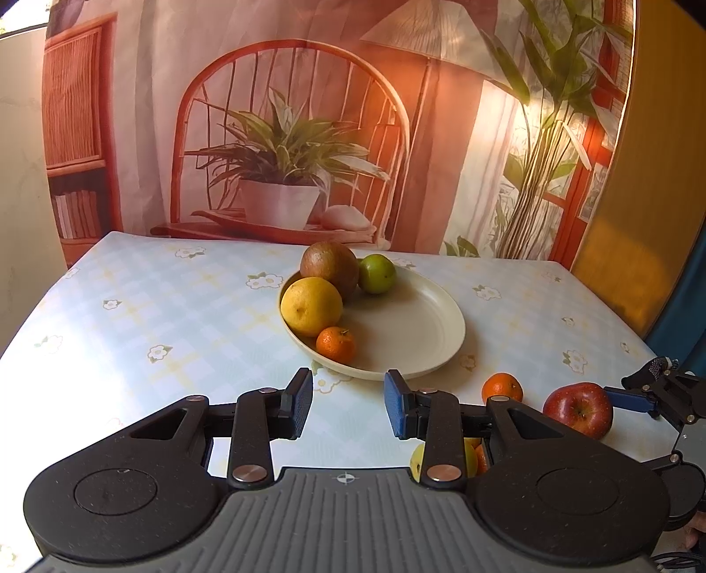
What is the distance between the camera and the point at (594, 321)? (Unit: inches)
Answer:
~15.4 in
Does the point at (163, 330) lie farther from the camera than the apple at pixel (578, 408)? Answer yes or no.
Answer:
yes
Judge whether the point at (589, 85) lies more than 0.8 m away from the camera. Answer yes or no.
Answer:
no
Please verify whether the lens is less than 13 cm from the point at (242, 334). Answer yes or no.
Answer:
no
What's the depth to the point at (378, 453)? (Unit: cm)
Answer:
~21.3 cm
